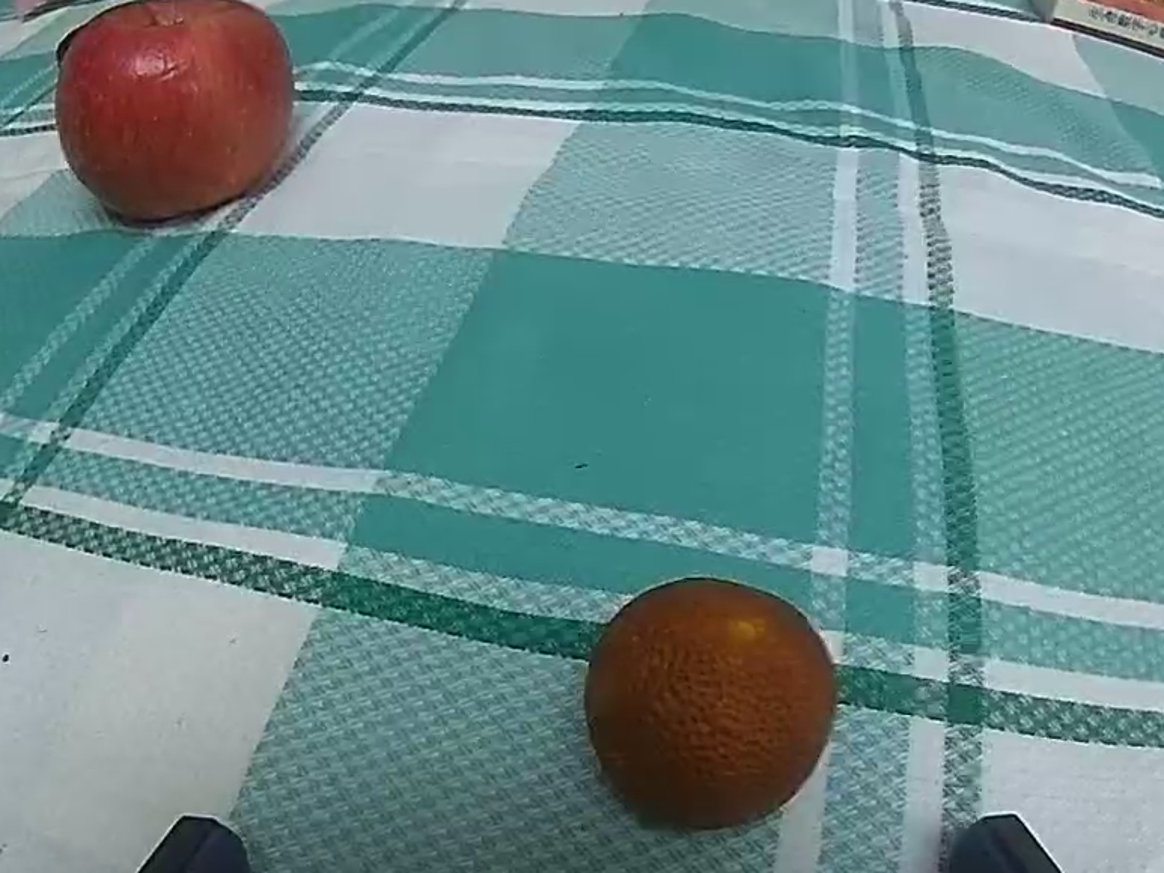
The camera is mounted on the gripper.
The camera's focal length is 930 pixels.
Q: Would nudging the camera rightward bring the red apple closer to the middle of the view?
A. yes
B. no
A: B
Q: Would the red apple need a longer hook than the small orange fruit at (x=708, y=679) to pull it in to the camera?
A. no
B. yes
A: B
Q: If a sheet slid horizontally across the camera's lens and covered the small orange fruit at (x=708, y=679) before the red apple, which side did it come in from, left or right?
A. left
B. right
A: B
